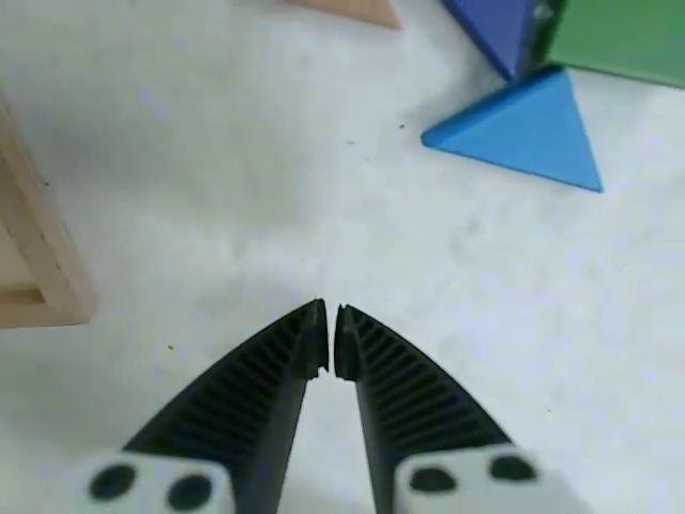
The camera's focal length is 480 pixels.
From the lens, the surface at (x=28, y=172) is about 12.9 centimetres away.
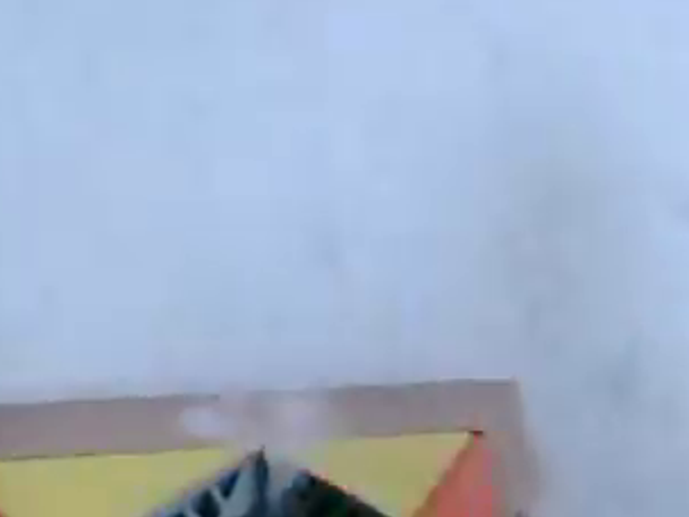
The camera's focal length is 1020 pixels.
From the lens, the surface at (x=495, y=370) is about 21.0 centimetres away.
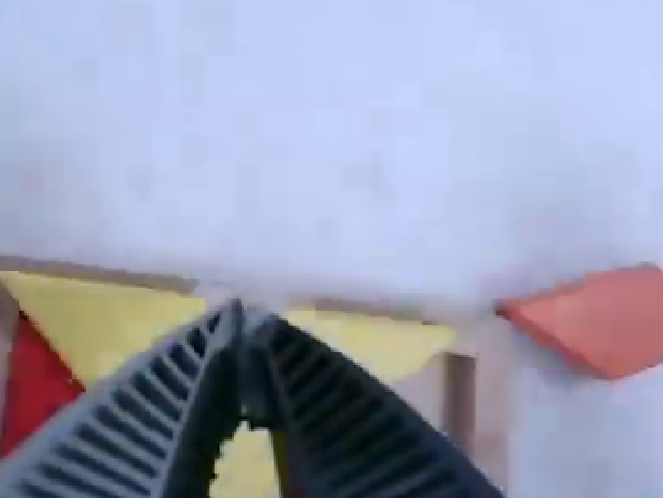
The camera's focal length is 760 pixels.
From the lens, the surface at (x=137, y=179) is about 17.0 centimetres away.
